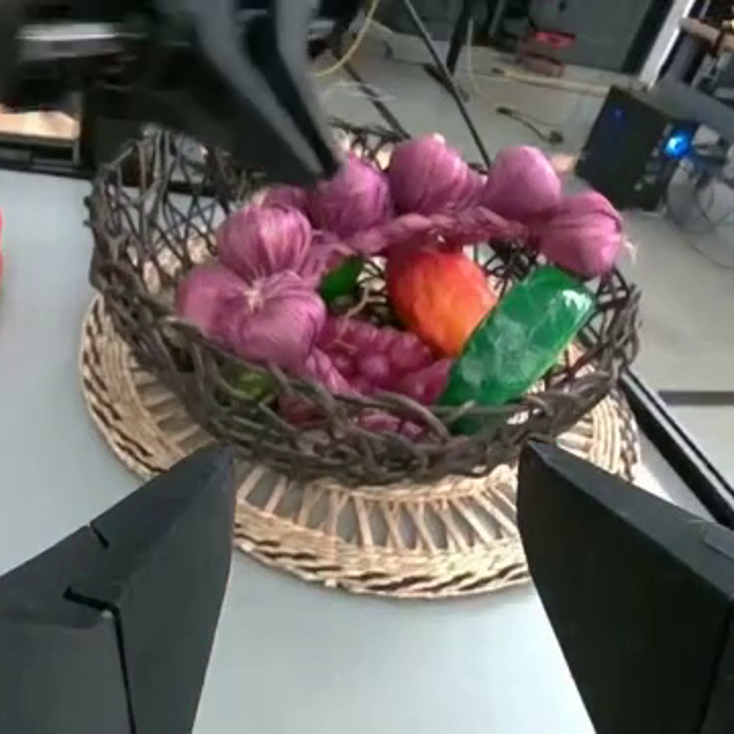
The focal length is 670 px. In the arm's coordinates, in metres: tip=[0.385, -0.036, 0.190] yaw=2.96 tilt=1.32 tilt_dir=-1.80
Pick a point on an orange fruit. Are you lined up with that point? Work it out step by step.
Orange fruit: pixel (439, 296)
Going straight down, the gripper lands: below the image
Gap right in the image: about 0.083 m
Gap up in the image: about 0.293 m
Image right, in the arm's axes = (cos(yaw), sin(yaw)) = (cos(2.96), sin(2.96)) = (-0.984, 0.181)
Image up, in the arm's axes = (-sin(yaw), cos(yaw)) = (-0.181, -0.984)
Move = gap right * image right + gap up * image up = 0.083 * (-0.984, 0.181) + 0.293 * (-0.181, -0.984) = (-0.135, -0.273) m
Goal = tip + move = (0.385, -0.036) + (-0.135, -0.273) = (0.250, -0.309) m
Length of the move = sqrt((-0.135)^2 + (-0.273)^2) = 0.305 m
Lined up (within 0.02 m)? 0.305 >= 0.02, so no
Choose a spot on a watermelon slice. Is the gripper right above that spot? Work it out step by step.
Watermelon slice: pixel (516, 337)
Going straight down, the gripper lands: below the image
Gap right in the image: about 0.096 m
Gap up in the image: about 0.187 m
Image right, in the arm's axes = (cos(yaw), sin(yaw)) = (cos(2.96), sin(2.96)) = (-0.984, 0.181)
Image up, in the arm's axes = (-sin(yaw), cos(yaw)) = (-0.181, -0.984)
Move = gap right * image right + gap up * image up = 0.096 * (-0.984, 0.181) + 0.187 * (-0.181, -0.984) = (-0.128, -0.167) m
Goal = tip + move = (0.385, -0.036) + (-0.128, -0.167) = (0.257, -0.203) m
Length of the move = sqrt((-0.128)^2 + (-0.167)^2) = 0.210 m
Lined up (within 0.02 m)? 0.210 >= 0.02, so no
